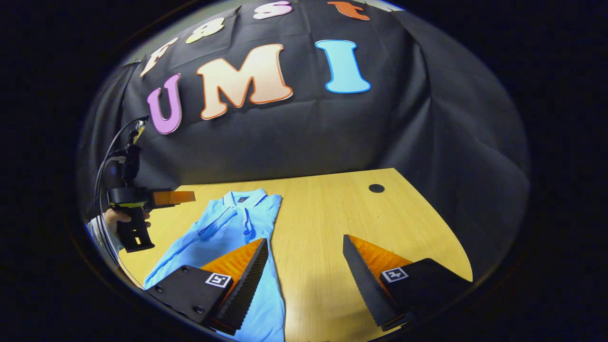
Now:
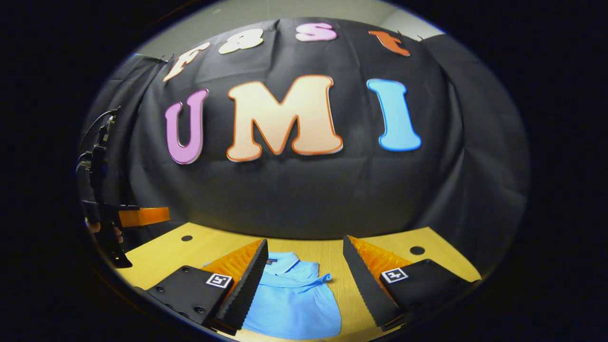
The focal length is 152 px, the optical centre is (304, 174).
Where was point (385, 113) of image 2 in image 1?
[331, 65]
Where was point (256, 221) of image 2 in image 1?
[232, 167]
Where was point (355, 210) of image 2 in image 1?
[311, 148]
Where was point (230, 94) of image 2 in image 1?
[198, 72]
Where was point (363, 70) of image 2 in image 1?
[313, 33]
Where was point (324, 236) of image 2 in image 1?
[291, 174]
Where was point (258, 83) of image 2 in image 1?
[220, 59]
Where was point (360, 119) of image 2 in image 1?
[307, 71]
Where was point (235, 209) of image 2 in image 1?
[215, 161]
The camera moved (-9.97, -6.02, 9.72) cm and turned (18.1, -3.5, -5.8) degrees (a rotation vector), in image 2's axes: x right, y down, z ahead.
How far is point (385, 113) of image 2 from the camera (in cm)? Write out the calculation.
In image 1: (331, 65)
Lens distortion: too large to triangulate
Estimated depth: about 40.5 cm
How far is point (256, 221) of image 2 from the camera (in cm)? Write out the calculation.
In image 1: (232, 167)
Lens distortion: too large to triangulate
Estimated depth: about 49.4 cm
